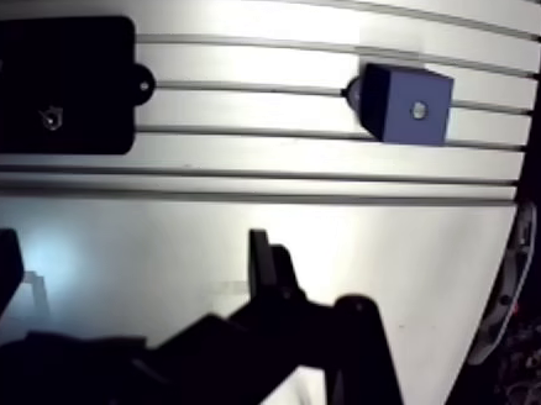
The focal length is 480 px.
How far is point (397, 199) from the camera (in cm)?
55.6
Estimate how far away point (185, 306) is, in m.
0.592
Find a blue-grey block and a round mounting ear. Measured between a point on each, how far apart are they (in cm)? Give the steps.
Blue-grey block: pixel (404, 105), depth ≈ 44.4 cm
Round mounting ear: pixel (145, 78), depth ≈ 48.8 cm
Gap in the image plane ≈ 26.6 cm
Depth gap = 48.8 - 44.4 = 4.4 cm
Straight-line distance = √(gap in the image plane² + depth gap²) = √(26.6² + 4.4²) = 27.0 cm
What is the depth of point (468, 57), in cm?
49.5
